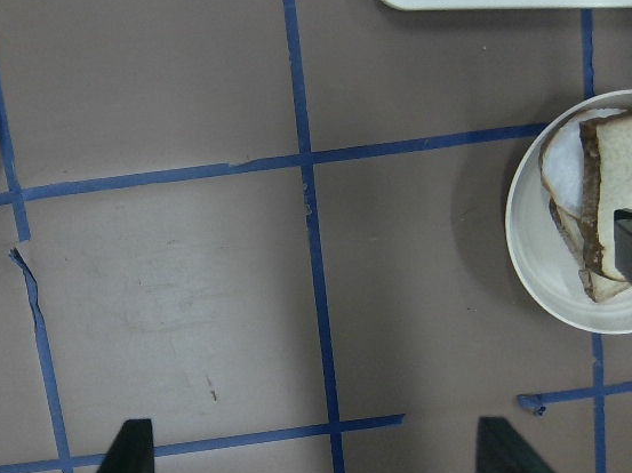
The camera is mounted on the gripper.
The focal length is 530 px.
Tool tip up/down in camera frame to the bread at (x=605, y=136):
Up.
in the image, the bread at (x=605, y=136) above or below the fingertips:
Above.
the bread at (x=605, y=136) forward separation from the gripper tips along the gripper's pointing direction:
246 millimeters.
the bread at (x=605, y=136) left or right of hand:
Right.
